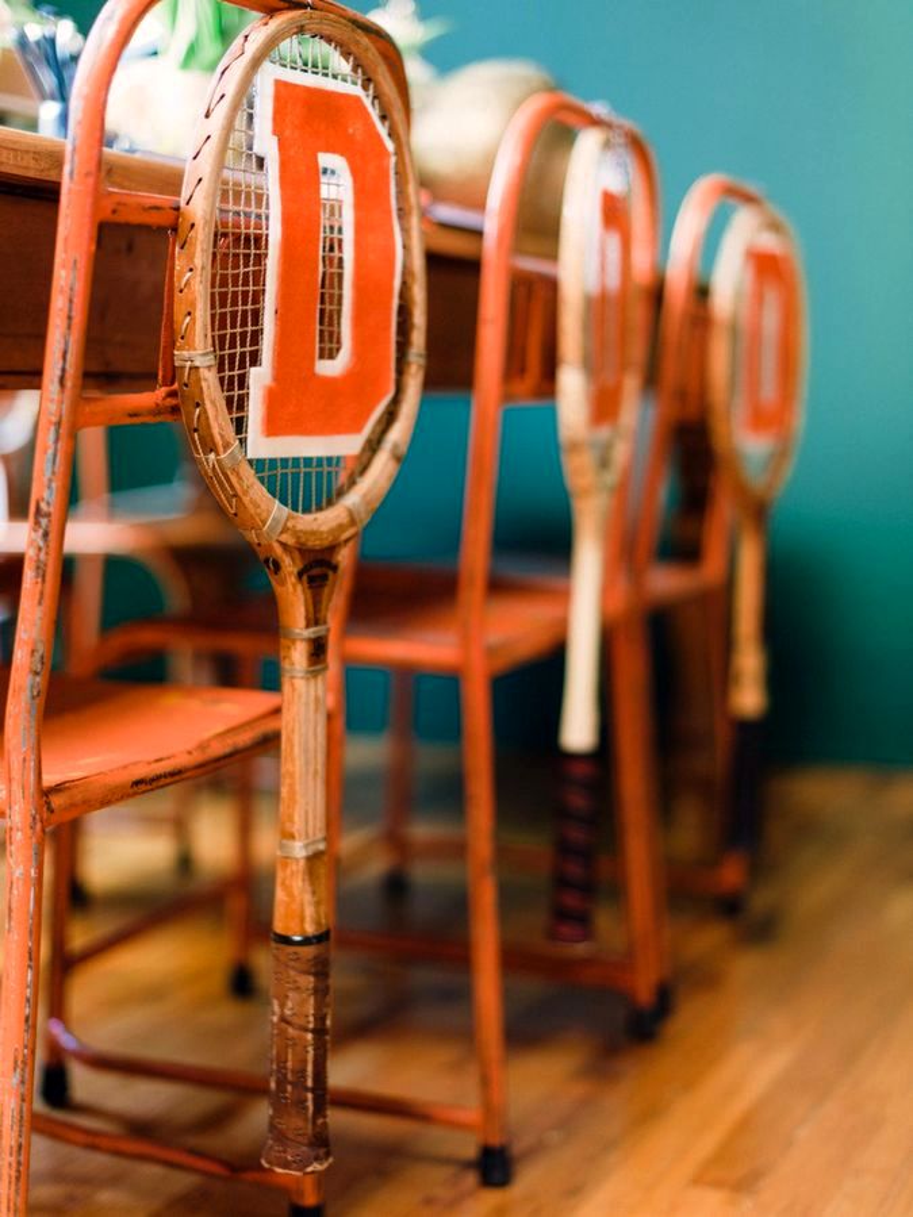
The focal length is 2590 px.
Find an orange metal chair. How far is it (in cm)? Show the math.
Pixel: (487, 630)
Endpoints: (487, 1182), (528, 103)
Apparent size = sqrt((528 - 487)^2 + (1182 - 103)^2) = 1080 px
Actual size ≈ 81.3 cm
Distance = focal length * actual size / apparent size = 2590 * 81.3 / 1080 = 195.0 cm
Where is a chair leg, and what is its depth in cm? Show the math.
Pixel: (486, 925)
Endpoints: (478, 661), (494, 1185)
Apparent size = sqrt((494 - 478)^2 + (1185 - 661)^2) = 524 px
Actual size ≈ 38.0 cm
Distance = focal length * actual size / apparent size = 2590 * 38.0 / 524 = 187.8 cm
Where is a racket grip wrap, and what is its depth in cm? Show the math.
Pixel: (299, 1054)
Endpoints: (296, 1173), (305, 935)
Apparent size = sqrt((305 - 296)^2 + (1173 - 935)^2) = 238 px
Actual size ≈ 14.9 cm
Distance = focal length * actual size / apparent size = 2590 * 14.9 / 238 = 162.1 cm
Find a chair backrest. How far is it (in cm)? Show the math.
Pixel: (502, 303)
Endpoints: (465, 632), (583, 104)
Apparent size = sqrt((583 - 465)^2 + (632 - 104)^2) = 541 px
Actual size ≈ 39.1 cm
Distance = focal length * actual size / apparent size = 2590 * 39.1 / 541 = 187.2 cm
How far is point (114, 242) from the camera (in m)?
1.65
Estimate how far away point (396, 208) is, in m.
1.67
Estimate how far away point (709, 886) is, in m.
2.52
